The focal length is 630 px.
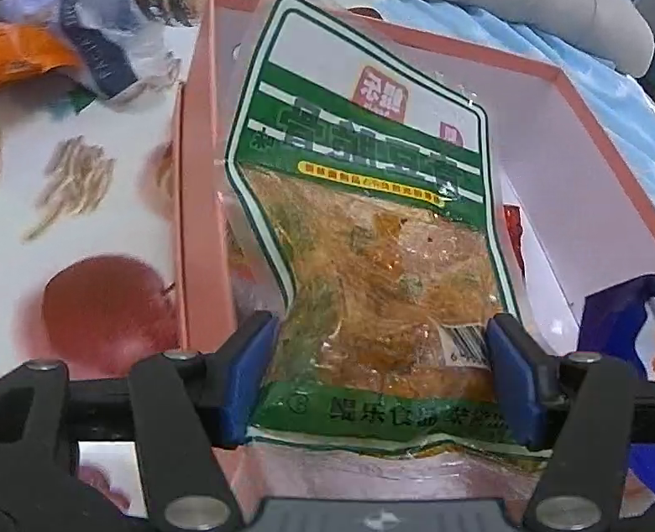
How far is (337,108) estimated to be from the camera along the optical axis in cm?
18.5

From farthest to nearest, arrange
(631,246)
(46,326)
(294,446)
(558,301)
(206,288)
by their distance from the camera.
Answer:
(558,301), (631,246), (46,326), (206,288), (294,446)

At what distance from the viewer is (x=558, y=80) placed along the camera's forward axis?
0.493 meters

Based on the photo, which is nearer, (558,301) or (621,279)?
(621,279)

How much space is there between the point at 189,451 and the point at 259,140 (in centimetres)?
11.1

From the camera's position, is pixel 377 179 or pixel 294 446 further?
pixel 377 179

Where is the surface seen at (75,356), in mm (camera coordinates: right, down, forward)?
(-141, 53, 331)

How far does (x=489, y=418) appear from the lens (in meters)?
0.143

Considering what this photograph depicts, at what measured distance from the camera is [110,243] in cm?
38.3

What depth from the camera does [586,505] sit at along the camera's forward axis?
62 mm

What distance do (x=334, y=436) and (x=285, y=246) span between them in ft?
0.160

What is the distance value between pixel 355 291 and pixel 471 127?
0.092 metres

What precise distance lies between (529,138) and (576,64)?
1.055 ft

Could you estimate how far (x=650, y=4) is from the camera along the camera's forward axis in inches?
76.88

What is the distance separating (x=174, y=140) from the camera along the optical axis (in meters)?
0.439

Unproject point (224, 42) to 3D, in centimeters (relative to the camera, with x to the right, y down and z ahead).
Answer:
(-7.5, -15.5, 41.9)

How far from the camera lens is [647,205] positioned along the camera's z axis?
1.313 feet

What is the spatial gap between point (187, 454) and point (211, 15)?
344 millimetres

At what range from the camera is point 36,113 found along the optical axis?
1.364 feet

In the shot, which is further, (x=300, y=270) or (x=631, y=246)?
(x=631, y=246)

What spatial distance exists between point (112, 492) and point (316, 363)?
0.206m

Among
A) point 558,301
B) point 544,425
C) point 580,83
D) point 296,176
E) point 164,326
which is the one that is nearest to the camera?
point 544,425

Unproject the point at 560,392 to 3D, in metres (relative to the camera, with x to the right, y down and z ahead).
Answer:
(0.041, 0.023, 0.105)
